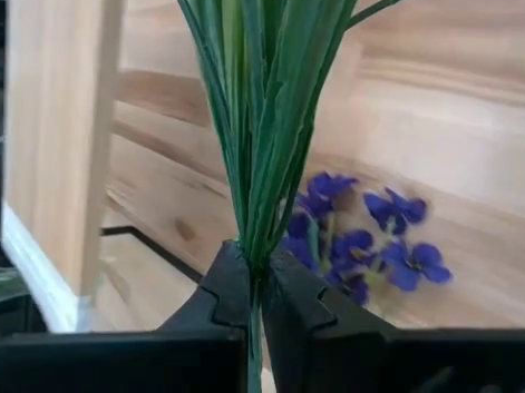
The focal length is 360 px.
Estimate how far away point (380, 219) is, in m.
0.221
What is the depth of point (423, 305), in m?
0.207
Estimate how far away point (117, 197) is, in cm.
49.0
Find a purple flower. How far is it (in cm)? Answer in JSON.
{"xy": [421, 263], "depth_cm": 20.2}
